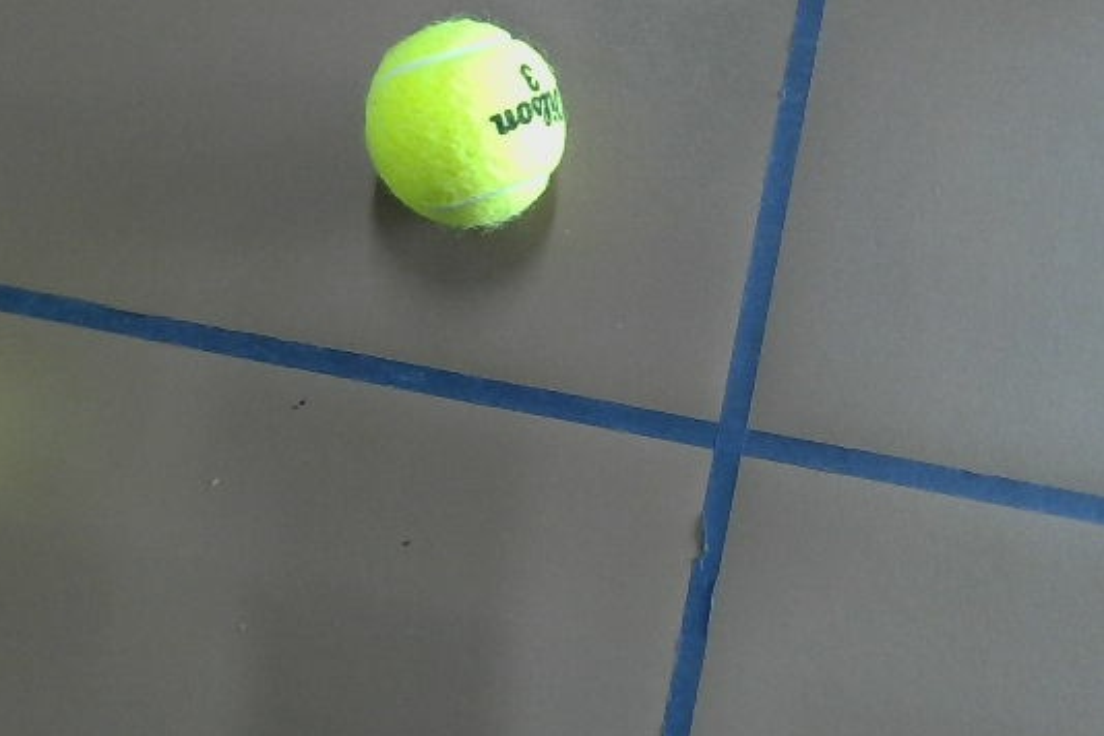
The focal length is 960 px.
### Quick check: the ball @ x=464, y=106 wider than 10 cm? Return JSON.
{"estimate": false}

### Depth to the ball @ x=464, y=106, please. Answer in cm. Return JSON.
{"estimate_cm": 29.8}

